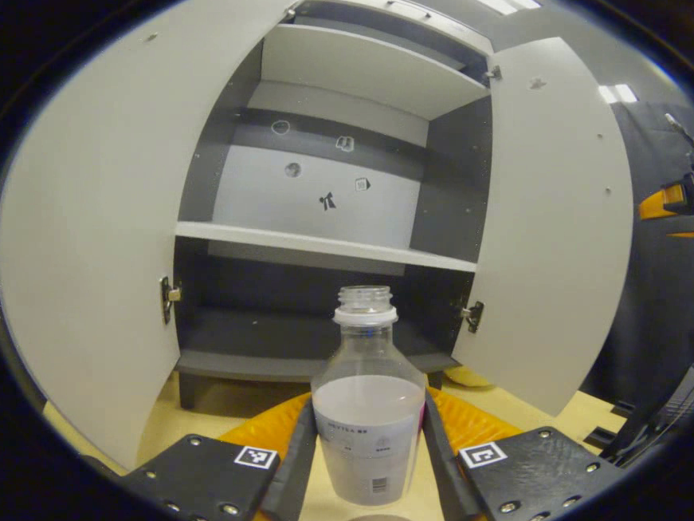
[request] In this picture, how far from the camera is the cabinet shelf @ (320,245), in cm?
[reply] 30.7cm.
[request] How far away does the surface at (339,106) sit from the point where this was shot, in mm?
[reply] 543mm.
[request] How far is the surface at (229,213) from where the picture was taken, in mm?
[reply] 519mm.
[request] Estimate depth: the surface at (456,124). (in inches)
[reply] 20.3in.
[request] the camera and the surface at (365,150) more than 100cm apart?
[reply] No.
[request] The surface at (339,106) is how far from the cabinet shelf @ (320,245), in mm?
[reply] 488mm.
